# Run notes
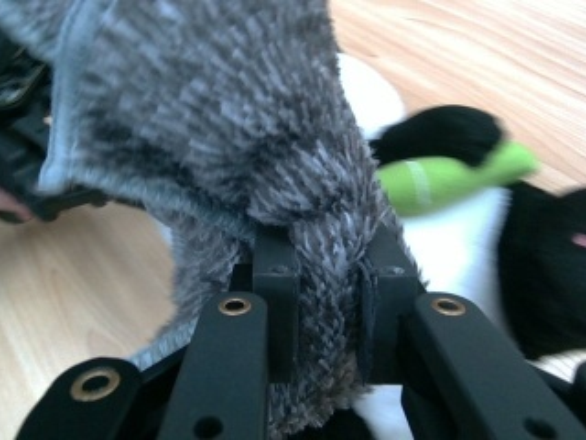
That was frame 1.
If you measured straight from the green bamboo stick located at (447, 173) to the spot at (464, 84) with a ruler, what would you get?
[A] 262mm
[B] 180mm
[B] 180mm
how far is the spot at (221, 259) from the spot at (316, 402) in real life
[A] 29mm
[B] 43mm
[B] 43mm
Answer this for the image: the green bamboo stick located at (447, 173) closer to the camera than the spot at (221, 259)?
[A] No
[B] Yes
[A] No
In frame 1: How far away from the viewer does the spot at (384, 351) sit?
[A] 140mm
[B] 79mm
[B] 79mm
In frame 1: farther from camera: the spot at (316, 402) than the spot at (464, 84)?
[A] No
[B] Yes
[A] No
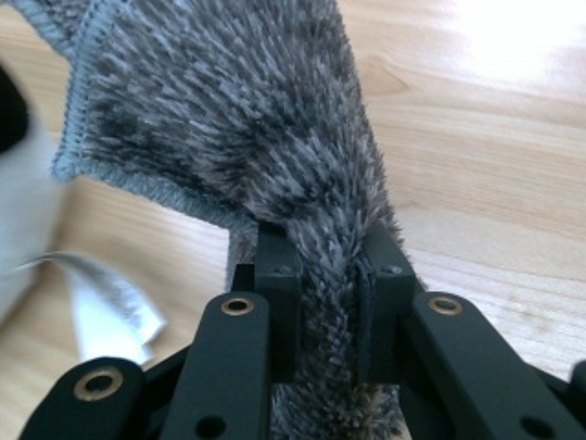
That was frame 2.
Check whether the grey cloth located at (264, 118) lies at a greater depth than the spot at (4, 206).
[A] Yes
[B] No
[B] No
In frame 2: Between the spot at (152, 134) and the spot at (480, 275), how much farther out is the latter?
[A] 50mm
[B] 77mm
[B] 77mm
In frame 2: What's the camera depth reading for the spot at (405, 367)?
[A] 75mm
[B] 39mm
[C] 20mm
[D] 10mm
[A] 75mm
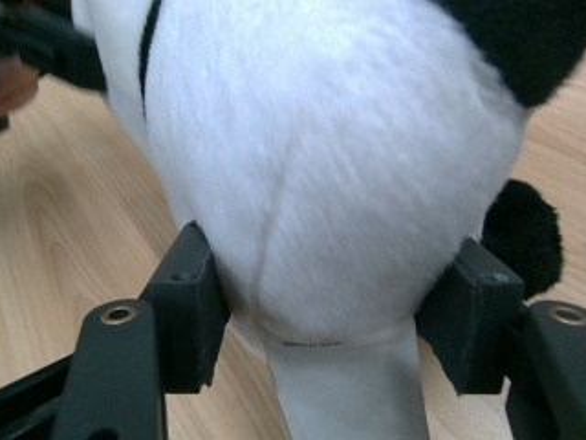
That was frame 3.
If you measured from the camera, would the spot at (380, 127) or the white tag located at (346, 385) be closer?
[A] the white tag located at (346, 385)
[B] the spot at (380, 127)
[B] the spot at (380, 127)
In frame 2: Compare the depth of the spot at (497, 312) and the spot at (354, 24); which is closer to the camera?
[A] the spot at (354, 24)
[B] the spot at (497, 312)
[B] the spot at (497, 312)
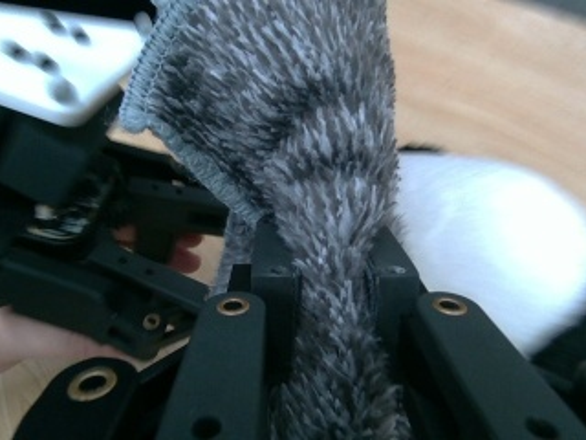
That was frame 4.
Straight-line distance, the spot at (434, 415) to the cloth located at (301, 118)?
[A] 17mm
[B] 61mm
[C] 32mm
[B] 61mm
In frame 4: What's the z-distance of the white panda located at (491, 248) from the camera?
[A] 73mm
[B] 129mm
[B] 129mm
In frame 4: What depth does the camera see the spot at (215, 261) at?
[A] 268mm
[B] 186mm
[A] 268mm
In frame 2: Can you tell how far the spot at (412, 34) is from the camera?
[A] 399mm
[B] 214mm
[B] 214mm
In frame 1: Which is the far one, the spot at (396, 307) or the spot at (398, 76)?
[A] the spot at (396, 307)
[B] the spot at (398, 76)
[B] the spot at (398, 76)
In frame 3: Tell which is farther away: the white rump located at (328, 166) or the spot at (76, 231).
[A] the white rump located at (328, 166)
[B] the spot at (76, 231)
[B] the spot at (76, 231)
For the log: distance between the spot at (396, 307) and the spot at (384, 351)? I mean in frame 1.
10mm
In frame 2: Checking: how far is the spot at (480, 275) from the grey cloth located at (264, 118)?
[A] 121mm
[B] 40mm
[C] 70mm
[A] 121mm
